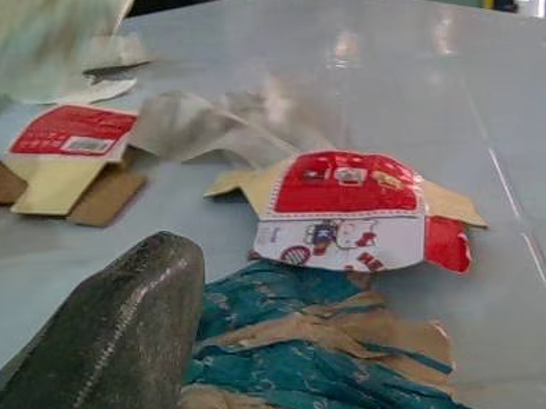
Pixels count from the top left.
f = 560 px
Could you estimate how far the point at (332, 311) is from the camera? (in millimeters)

Close to 254 mm.

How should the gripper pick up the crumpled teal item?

Pinch a raised fold gently.

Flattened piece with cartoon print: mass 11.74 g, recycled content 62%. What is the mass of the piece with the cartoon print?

The piece with the cartoon print has a mass of 11.74 g.

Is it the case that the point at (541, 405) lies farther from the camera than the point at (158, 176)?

no

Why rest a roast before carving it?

So it keeps more of its juices.

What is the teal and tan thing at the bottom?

It looks like a crumpled piece of teal patterned paper with torn tan patches.

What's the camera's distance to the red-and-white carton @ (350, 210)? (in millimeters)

Looks like 301 mm.

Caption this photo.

Scraps of packaging on a pale surface

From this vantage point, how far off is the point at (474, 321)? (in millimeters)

Around 256 mm.

